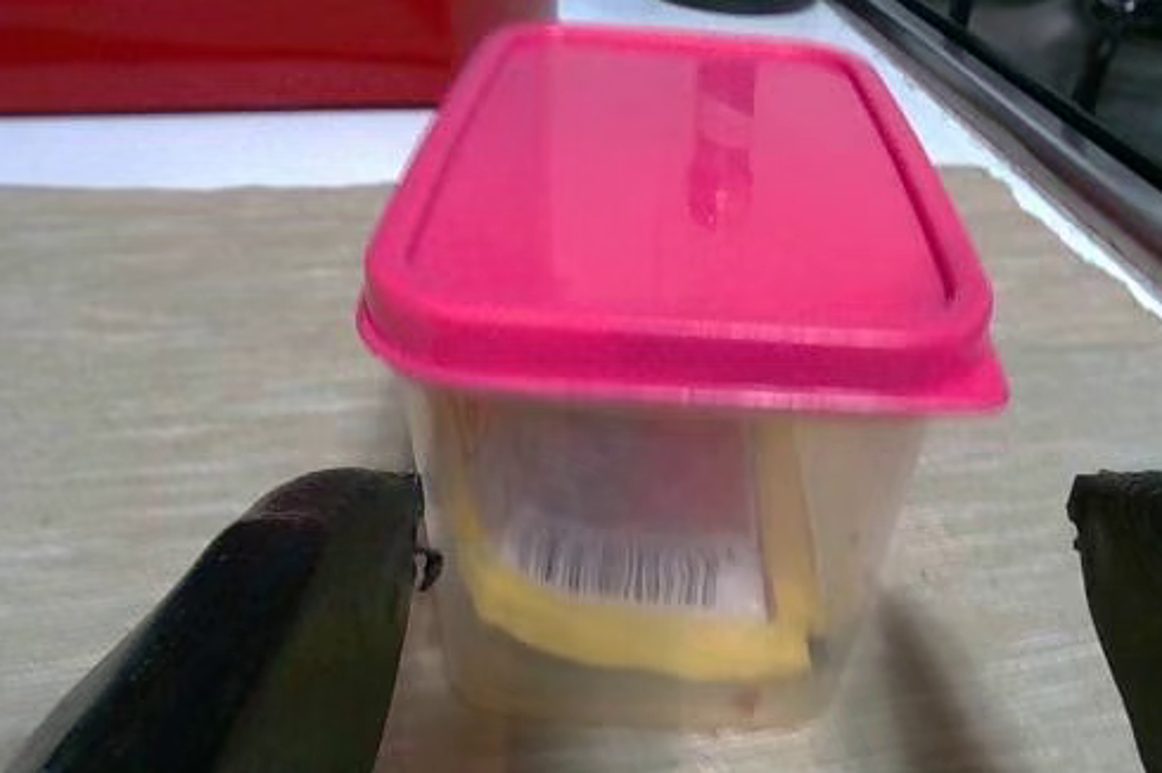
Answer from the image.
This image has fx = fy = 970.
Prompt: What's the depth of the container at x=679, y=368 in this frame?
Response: The depth is 8.6 cm.

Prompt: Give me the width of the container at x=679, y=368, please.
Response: I'd say 5.7 cm.

